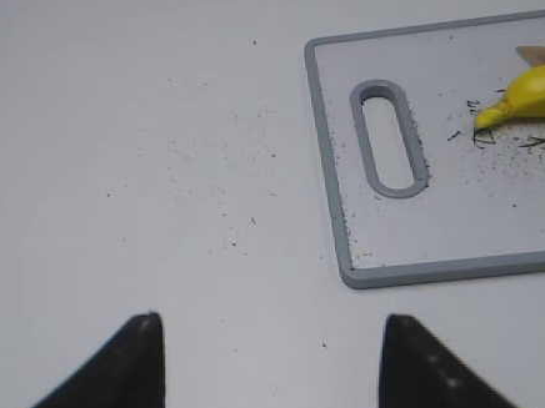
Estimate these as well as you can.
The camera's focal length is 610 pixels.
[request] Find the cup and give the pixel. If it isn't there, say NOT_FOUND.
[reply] NOT_FOUND
